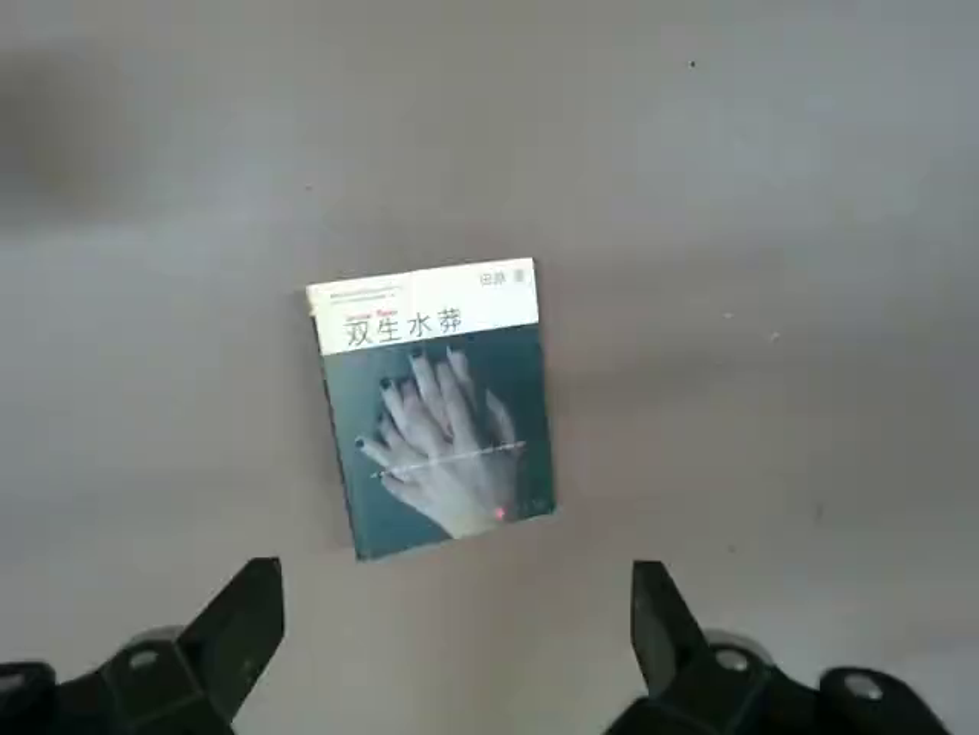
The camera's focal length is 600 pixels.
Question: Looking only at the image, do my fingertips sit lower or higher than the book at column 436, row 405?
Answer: lower

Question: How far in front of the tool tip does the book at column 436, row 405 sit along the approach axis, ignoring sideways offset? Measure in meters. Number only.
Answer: 0.30

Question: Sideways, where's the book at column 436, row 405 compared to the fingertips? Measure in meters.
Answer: left 0.04

